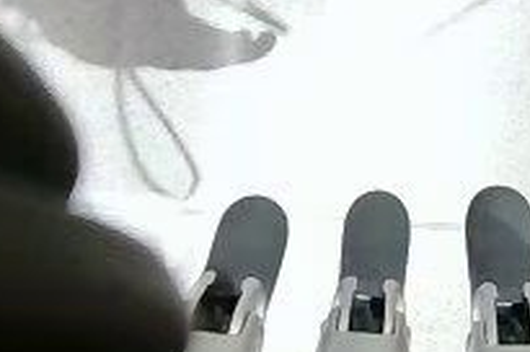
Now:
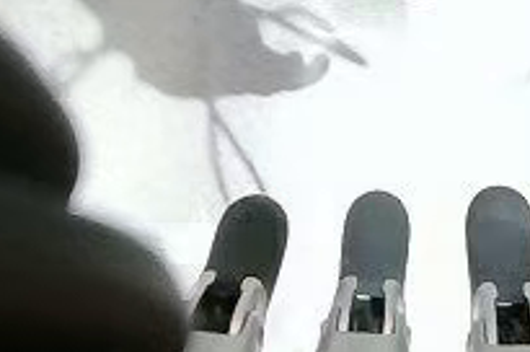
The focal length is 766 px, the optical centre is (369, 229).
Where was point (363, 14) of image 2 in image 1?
out of view
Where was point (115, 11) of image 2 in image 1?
out of view
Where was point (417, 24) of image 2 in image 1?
out of view
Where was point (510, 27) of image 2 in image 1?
out of view
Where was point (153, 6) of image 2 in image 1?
out of view
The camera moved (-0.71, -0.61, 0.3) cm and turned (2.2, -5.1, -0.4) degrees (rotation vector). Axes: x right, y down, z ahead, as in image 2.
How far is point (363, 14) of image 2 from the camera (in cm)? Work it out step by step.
In image 1: out of view, so can't triangulate
Depth by eye ≈ 51.2 cm
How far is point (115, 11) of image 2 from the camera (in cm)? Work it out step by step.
In image 1: out of view, so can't triangulate
Depth by eye ≈ 49.8 cm
